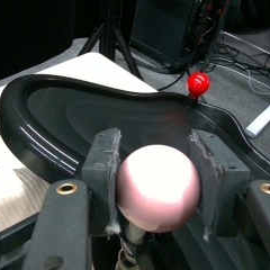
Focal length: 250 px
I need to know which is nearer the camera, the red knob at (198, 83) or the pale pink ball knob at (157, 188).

That would be the pale pink ball knob.

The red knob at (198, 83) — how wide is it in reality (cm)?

Maybe 2.9 cm.

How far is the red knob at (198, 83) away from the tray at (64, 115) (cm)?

It's about 20.8 cm.

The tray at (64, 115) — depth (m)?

Estimated at 0.176 m.

